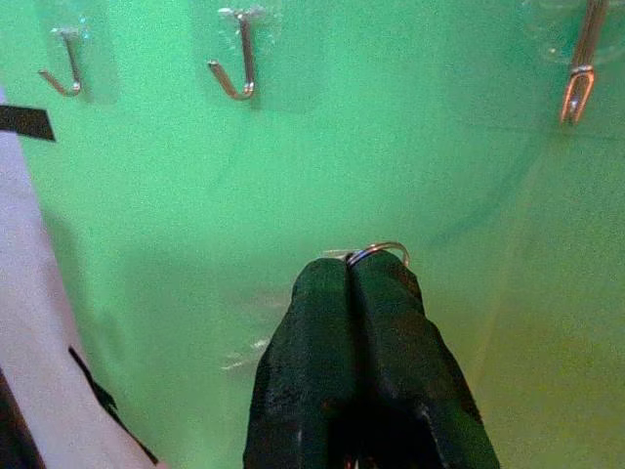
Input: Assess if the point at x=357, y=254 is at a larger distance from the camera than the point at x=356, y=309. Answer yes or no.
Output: yes
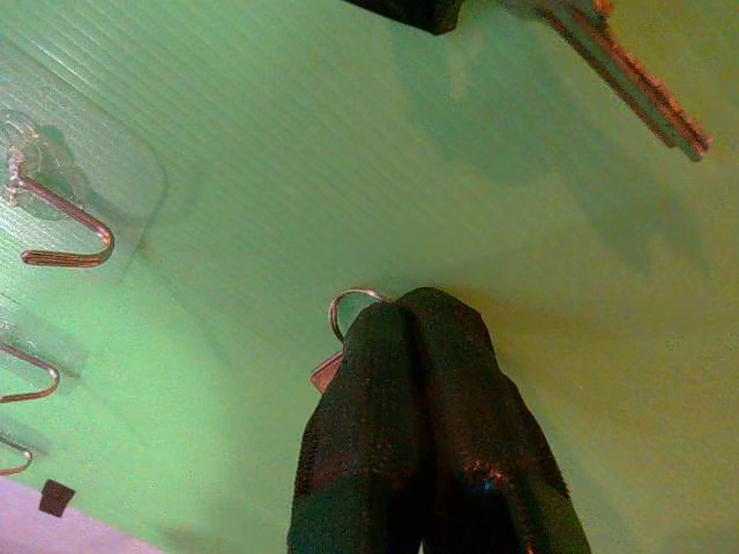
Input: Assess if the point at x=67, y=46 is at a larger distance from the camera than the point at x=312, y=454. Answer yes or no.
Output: yes
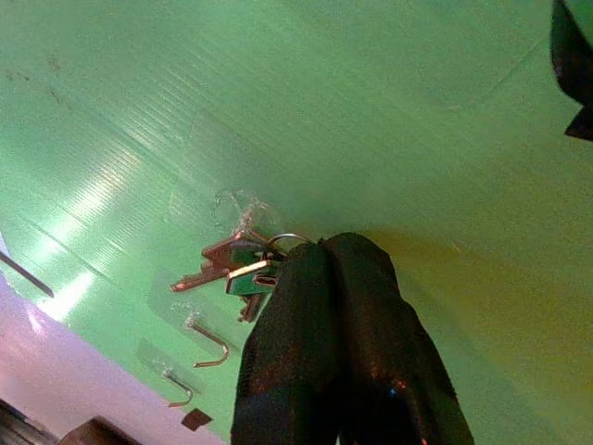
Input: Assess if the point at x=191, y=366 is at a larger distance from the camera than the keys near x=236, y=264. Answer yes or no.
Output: yes
